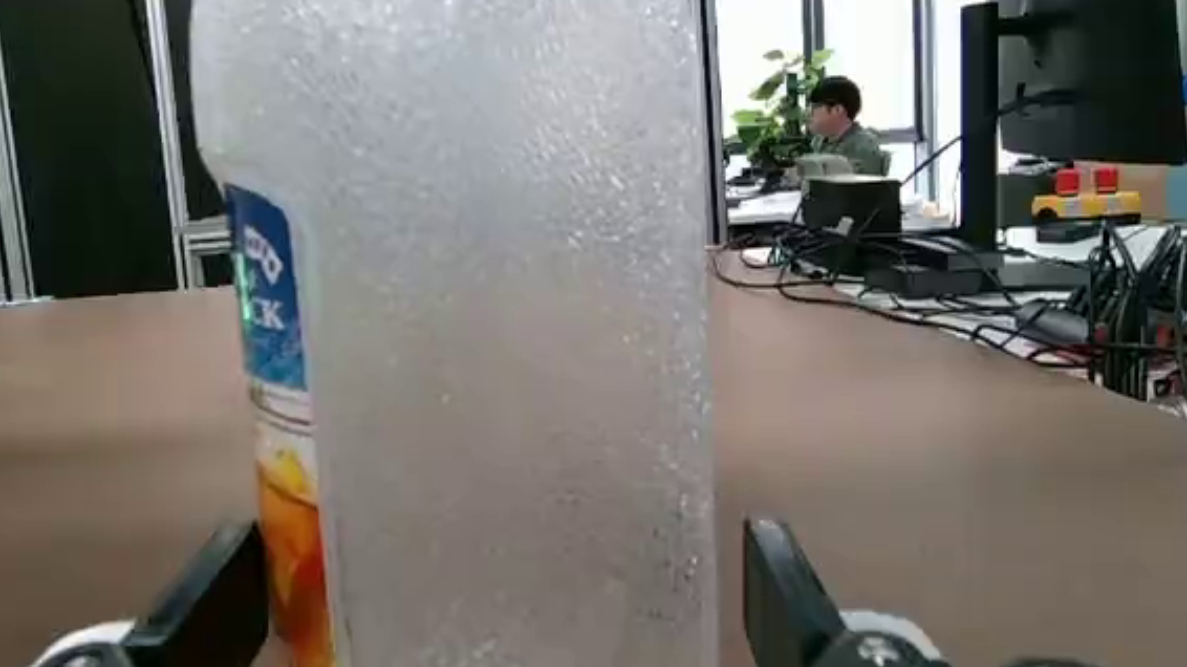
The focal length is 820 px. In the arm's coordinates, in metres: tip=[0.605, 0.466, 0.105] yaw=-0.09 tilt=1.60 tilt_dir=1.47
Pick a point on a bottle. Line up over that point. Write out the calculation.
Bottle: pixel (449, 97)
Where the gripper would land: below the image
Error right in the image ≈ -0.001 m
Error up in the image ≈ -0.040 m (as if seen from straight overhead; perspective puts the point's pixel above the landing spot)
Image right, in the arm's axes = (cos(yaw), sin(yaw)) = (cos(-0.09), sin(-0.09)) = (0.996, -0.090)
Image up, in the arm's axes = (-sin(yaw), cos(yaw)) = (0.090, 0.996)
Move = error right × image right + error up × image up = -0.001 × (0.996, -0.090) + (-0.040) × (0.090, 0.996) = (-0.005, -0.040) m
Target = tip + move = (0.605, 0.466) + (-0.005, -0.040) = (0.600, 0.426) m
Distance to move = √((-0.005)² + (-0.040)²) = 0.040 m
Lined up to begin with (within 0.02 m)? 0.040 ≥ 0.02, so no
